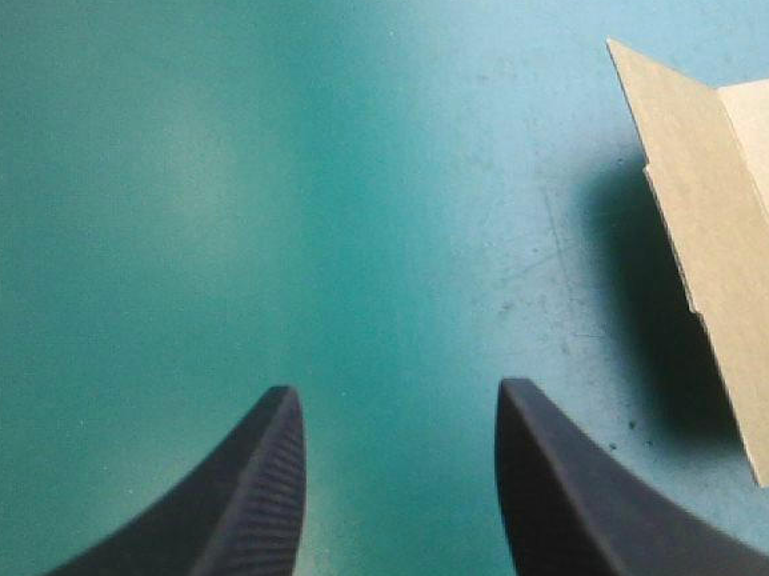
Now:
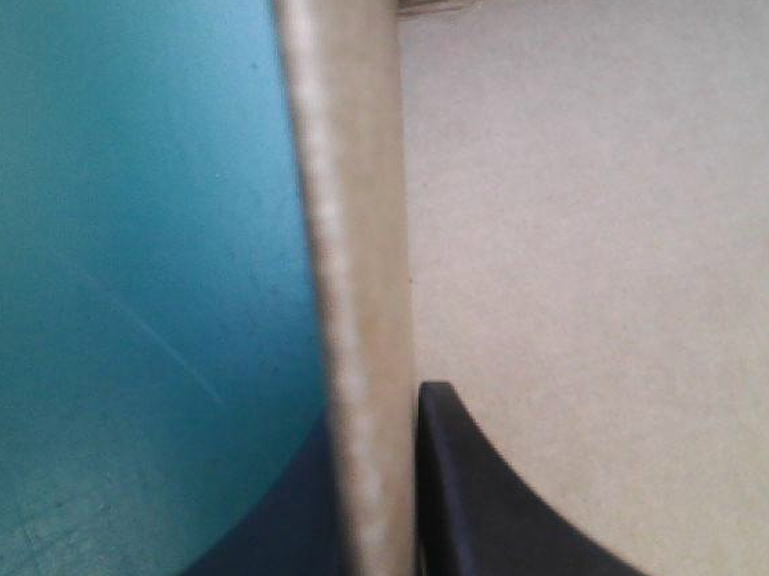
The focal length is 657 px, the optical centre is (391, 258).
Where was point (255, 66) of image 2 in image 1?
out of view
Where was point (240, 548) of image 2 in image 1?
on the gripper
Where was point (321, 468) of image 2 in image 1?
on the gripper
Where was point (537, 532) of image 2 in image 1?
on the gripper
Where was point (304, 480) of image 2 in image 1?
on the gripper
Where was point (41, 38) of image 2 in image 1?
out of view
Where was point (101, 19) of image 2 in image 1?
out of view
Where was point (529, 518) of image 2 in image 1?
on the gripper
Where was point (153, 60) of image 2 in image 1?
out of view
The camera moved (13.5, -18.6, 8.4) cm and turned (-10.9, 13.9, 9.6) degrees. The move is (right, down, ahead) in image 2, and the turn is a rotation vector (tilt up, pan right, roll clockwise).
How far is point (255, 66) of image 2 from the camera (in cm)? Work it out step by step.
Match in image 1: out of view, so can't triangulate
Depth ≈ 27.8 cm
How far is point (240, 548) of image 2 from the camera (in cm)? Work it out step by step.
Match in image 1: it moves with the camera, so can't triangulate
Depth ≈ 7.0 cm
